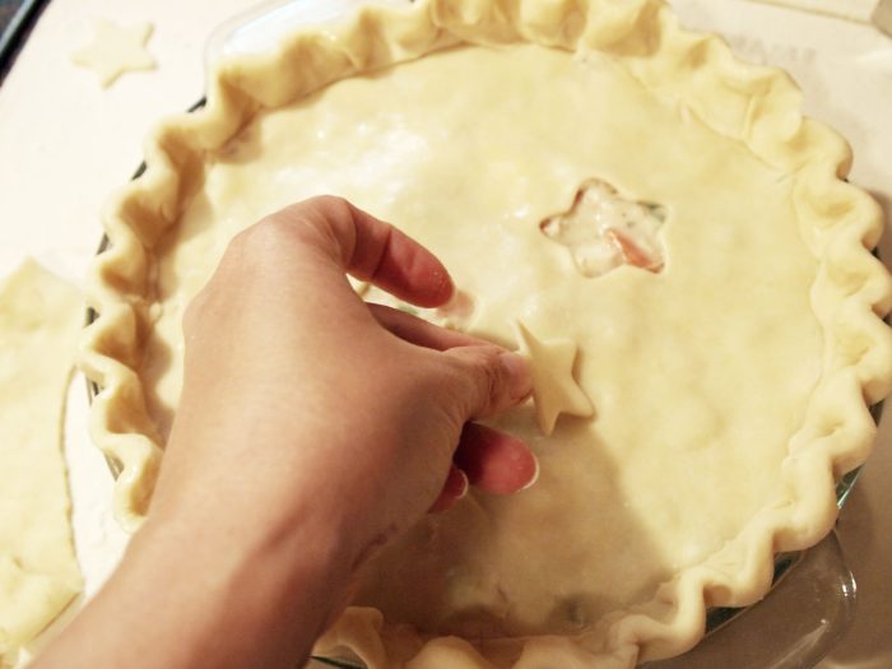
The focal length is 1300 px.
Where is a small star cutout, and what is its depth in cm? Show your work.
Pixel: (553, 379)
Endpoints: (519, 321), (566, 413)
Apparent size = √((566 − 519)² + (413 − 321)²) = 103 px
Actual size ≈ 2.9 cm
Depth = focal length × actual size / apparent size = 1300 × 2.9 / 103 = 36.6 cm
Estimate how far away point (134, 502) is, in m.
0.348
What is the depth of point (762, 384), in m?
0.373
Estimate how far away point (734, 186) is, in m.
0.408
